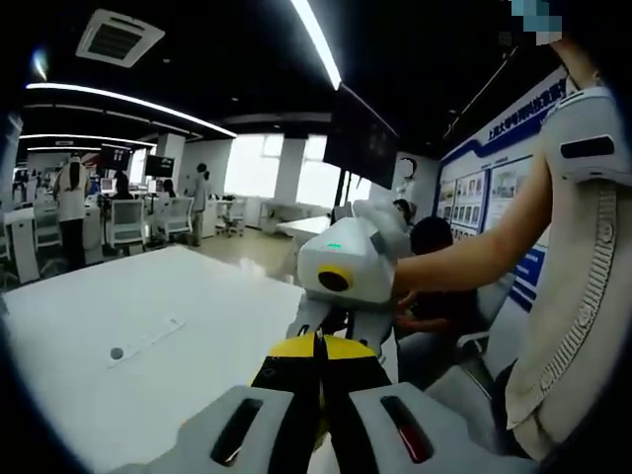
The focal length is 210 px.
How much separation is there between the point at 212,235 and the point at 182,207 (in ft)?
5.302

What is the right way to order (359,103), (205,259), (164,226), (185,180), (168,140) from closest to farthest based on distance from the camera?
(359,103) → (205,259) → (164,226) → (168,140) → (185,180)

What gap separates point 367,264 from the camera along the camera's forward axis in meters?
0.134

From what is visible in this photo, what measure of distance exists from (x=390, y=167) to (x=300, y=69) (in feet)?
8.183

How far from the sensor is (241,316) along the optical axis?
56.5 centimetres

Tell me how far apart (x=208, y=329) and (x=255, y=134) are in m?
5.689

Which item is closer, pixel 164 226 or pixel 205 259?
pixel 205 259

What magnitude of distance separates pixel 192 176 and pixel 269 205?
293.9 centimetres

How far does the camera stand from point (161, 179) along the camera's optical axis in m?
2.648

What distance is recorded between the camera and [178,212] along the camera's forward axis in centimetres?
251.7

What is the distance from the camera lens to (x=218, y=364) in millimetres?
356

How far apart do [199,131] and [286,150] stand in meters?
2.823

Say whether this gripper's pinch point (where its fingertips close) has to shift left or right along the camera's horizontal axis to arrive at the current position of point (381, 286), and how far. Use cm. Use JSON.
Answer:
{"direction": "right", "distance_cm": 4.6}

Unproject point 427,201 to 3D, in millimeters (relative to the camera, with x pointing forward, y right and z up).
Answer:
(4157, 2369, 784)

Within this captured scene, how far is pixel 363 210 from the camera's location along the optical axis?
164mm

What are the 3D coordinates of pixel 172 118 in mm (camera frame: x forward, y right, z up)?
(3658, -3756, 3033)

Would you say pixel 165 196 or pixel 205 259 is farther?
pixel 165 196

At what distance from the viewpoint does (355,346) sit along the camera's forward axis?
3.34 inches

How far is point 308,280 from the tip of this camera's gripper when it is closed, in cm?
4.1

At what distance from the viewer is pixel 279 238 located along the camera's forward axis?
493.7 cm

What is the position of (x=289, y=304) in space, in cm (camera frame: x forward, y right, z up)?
(69.6, -10.5, -23.4)

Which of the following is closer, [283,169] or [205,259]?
[205,259]

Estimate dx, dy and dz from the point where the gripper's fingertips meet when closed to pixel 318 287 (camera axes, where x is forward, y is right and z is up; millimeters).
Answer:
(37, 1, 11)

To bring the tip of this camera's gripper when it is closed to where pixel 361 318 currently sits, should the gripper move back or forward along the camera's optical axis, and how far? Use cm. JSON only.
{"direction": "forward", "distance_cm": 3.5}

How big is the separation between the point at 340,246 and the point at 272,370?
0.092 metres

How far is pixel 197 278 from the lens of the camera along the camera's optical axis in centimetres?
71.5

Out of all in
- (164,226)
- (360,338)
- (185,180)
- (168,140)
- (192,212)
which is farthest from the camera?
(185,180)
